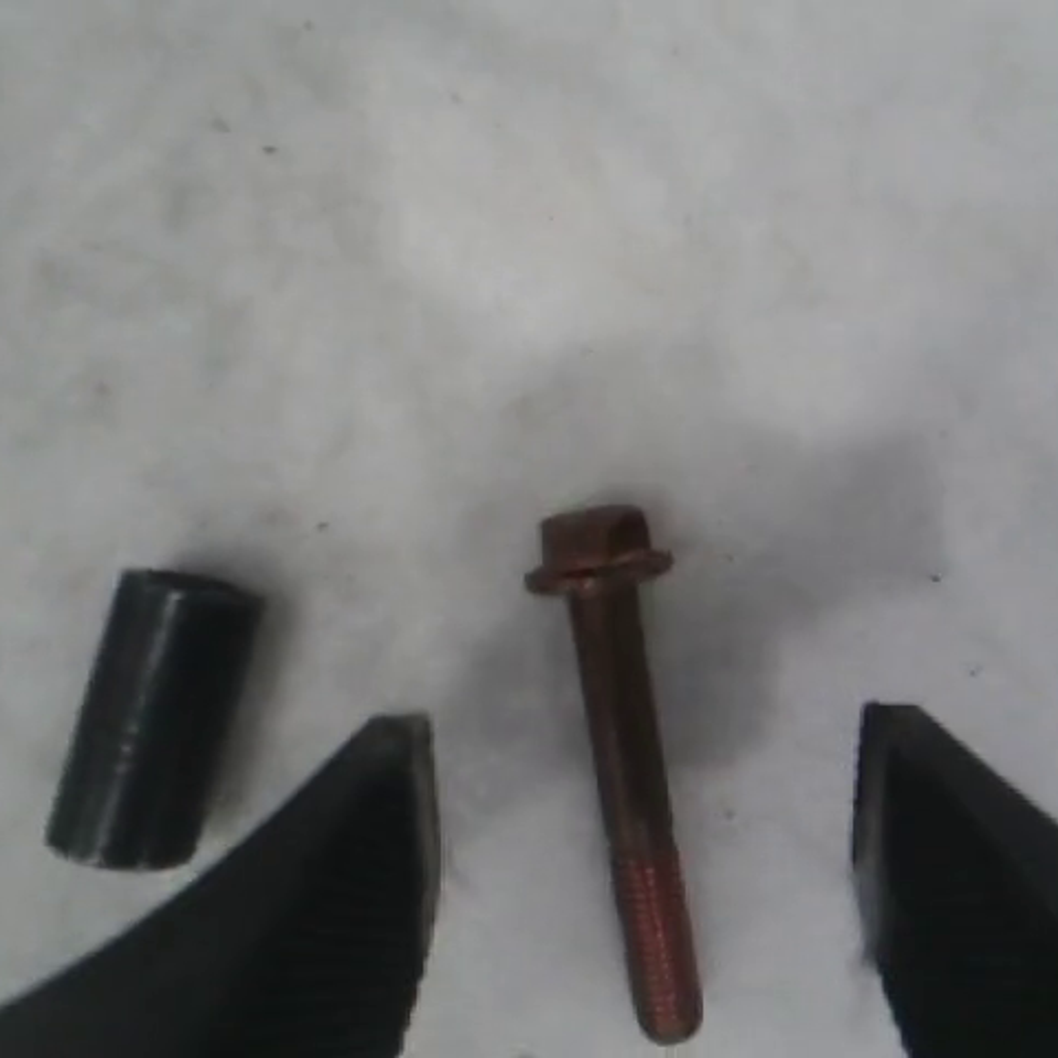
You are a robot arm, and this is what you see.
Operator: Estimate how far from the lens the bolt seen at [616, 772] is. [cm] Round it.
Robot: It's about 15 cm away.
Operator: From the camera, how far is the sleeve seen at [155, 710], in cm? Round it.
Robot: Depth: 13 cm.
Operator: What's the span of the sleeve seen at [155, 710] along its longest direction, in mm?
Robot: About 36 mm.
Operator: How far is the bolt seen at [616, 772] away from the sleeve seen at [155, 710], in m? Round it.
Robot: That's roughly 0.06 m.
